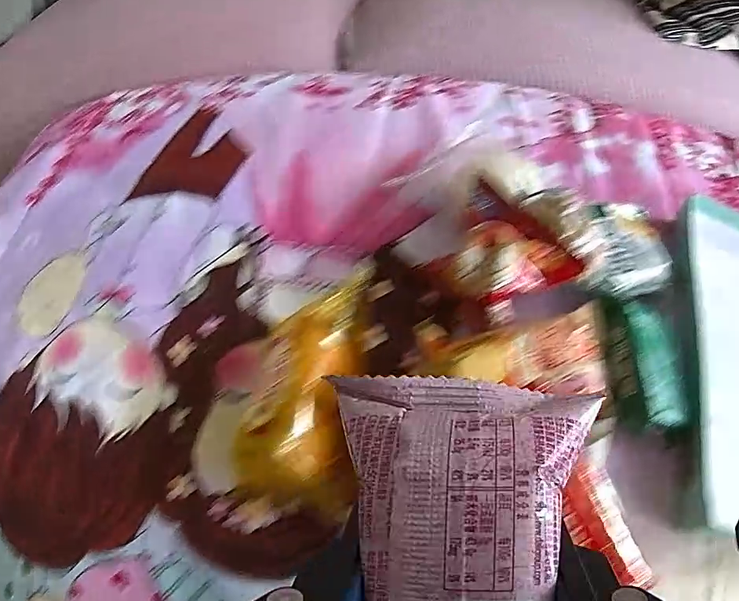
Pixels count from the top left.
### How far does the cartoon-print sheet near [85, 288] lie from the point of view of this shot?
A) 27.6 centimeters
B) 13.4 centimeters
A)

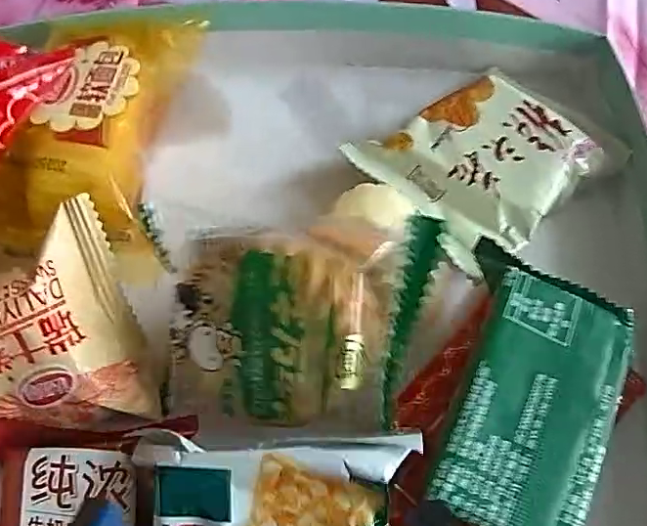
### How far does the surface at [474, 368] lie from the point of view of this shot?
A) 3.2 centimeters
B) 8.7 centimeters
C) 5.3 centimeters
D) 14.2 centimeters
D)

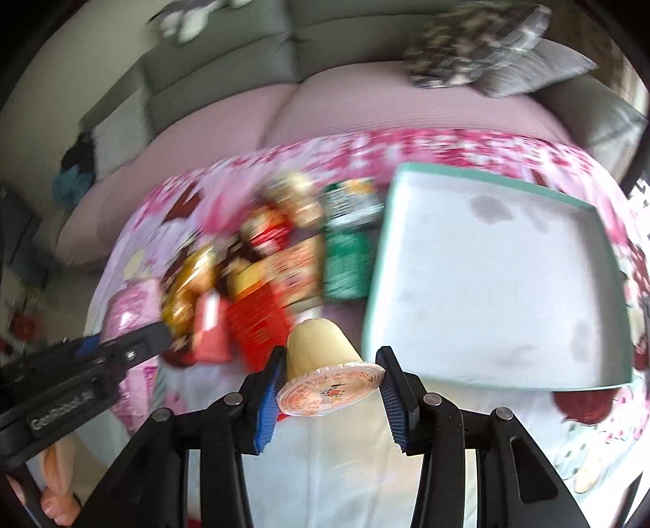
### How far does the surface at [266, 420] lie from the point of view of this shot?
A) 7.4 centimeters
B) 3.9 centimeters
A)

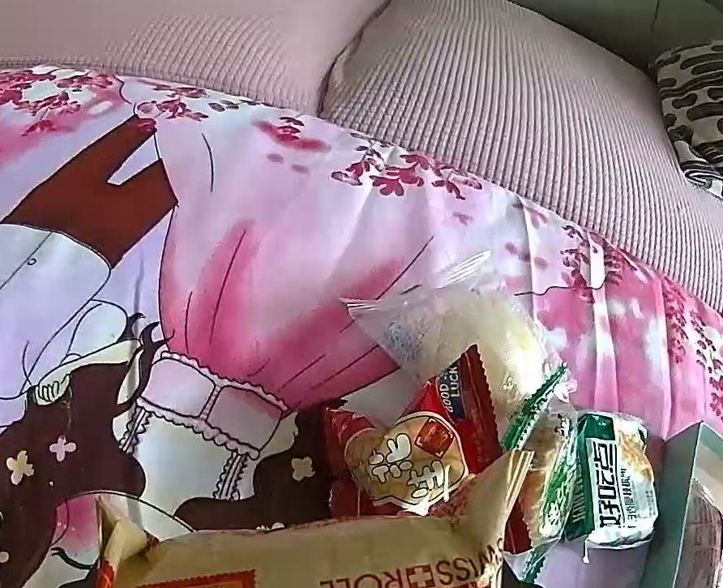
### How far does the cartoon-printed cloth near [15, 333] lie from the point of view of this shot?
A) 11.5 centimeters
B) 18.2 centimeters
B)

